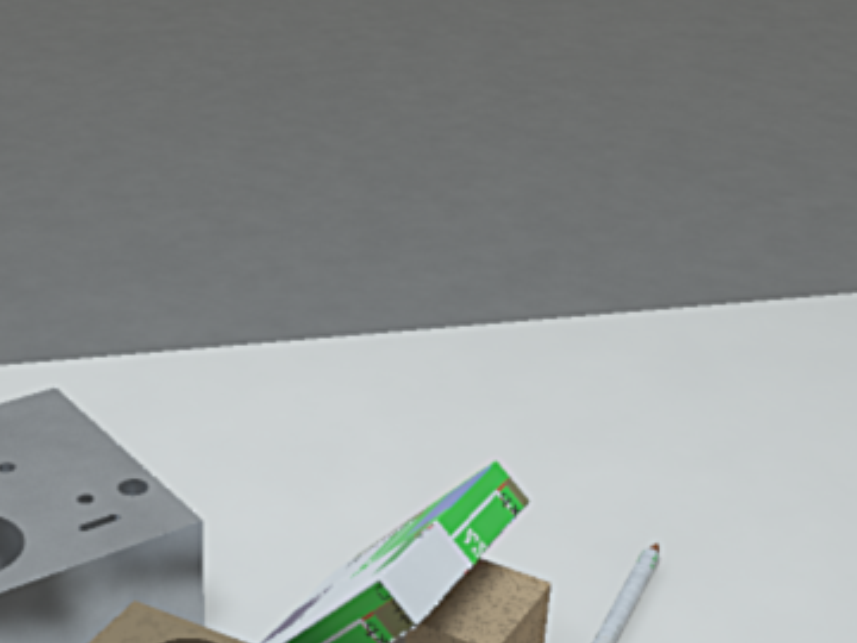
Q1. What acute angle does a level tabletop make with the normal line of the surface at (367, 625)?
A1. ~0 deg.

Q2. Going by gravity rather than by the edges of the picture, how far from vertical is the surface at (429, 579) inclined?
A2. ~49 deg.

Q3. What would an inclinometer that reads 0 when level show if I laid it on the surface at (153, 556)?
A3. ~90 deg.

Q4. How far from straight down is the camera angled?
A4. ~63 deg.

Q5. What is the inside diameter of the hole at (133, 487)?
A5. ~13 mm.

